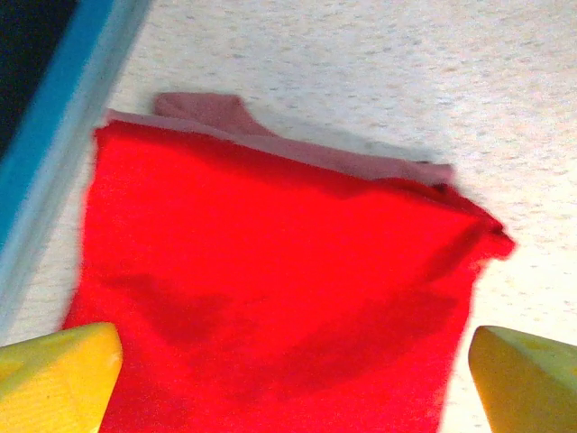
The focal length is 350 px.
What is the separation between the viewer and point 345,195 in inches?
8.29

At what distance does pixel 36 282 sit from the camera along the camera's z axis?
272mm

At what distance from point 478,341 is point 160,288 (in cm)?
18.9

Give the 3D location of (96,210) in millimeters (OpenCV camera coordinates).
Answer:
(-121, -3, 219)

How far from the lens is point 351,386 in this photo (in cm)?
21.5

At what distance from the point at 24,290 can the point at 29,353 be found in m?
0.251

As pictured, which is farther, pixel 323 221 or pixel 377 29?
pixel 377 29

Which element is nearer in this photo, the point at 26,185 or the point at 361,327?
the point at 361,327

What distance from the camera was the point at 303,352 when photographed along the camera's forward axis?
21.9 cm

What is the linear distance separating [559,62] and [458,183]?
144 millimetres

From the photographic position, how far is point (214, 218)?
218mm

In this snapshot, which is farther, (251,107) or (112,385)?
(251,107)

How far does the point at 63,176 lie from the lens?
287 mm

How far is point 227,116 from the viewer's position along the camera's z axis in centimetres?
27.1

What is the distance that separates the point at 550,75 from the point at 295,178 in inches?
10.12

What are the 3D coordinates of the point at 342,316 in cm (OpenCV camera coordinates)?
(3.4, 6.3, 22.0)

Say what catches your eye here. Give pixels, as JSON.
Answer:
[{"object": "pink t-shirt", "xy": [270, 148]}]

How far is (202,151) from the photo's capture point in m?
0.208
